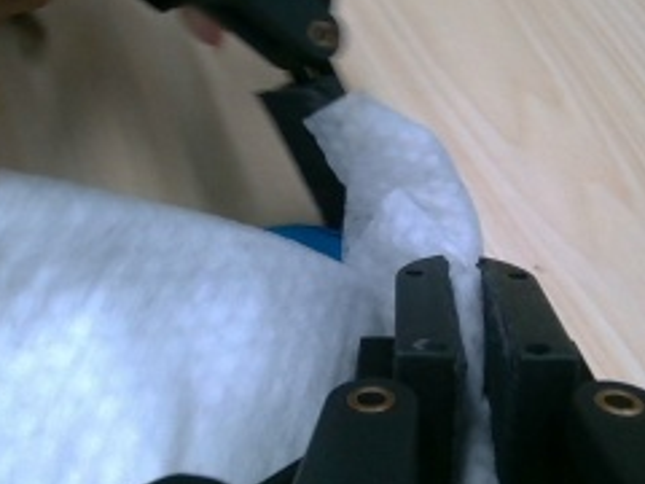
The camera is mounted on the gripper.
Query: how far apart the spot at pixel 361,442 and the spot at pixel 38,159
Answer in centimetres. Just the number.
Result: 13.1
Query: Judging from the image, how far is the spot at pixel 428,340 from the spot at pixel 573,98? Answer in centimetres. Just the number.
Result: 14.6
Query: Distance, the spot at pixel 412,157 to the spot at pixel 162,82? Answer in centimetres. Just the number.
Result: 9.7
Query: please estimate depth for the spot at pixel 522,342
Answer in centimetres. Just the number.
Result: 6.7
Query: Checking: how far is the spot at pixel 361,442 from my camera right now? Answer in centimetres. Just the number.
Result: 5.7
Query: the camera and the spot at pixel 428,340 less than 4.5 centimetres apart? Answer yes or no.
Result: no
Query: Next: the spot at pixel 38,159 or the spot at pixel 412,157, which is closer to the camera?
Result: spot at pixel 412,157
